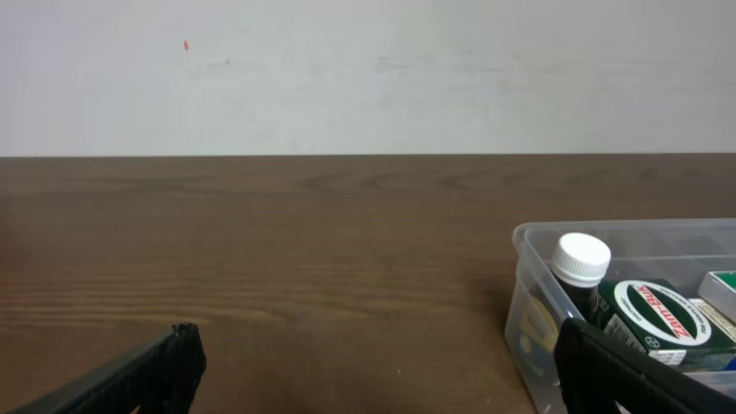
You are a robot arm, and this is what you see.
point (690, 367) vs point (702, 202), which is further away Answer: point (702, 202)
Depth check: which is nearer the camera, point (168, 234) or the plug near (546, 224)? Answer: no plug in this image
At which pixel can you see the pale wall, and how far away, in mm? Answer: (368, 69), 553 millimetres
